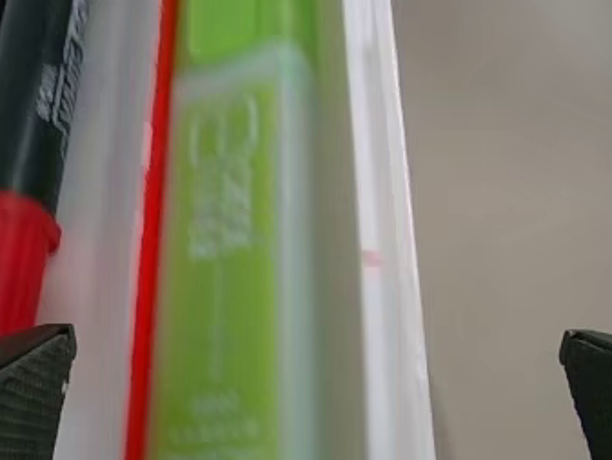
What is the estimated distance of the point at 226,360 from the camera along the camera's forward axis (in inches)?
4.25

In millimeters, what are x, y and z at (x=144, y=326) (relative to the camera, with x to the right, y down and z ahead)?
(-28, 16, 120)

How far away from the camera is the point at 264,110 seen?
0.129m

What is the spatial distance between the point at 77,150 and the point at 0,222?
29 mm

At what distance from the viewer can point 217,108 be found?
133 mm

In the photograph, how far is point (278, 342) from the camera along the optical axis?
10.7 cm

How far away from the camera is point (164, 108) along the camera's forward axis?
0.143 meters

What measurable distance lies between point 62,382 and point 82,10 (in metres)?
0.092

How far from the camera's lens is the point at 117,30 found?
6.34 inches

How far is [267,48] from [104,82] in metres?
0.041

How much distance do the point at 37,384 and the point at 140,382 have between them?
1.33 inches

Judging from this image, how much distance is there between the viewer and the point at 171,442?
106 mm

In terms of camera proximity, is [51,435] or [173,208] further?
[173,208]

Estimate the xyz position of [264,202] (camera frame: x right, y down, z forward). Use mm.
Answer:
(-7, -4, 119)

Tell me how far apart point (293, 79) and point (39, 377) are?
7.2 centimetres

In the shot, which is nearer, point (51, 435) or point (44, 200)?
point (51, 435)

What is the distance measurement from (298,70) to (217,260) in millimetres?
40

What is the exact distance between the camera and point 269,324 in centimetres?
10.9

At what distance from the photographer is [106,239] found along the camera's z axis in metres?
0.134

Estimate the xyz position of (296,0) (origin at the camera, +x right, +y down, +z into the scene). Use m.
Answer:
(-0.002, -0.044, 0.143)
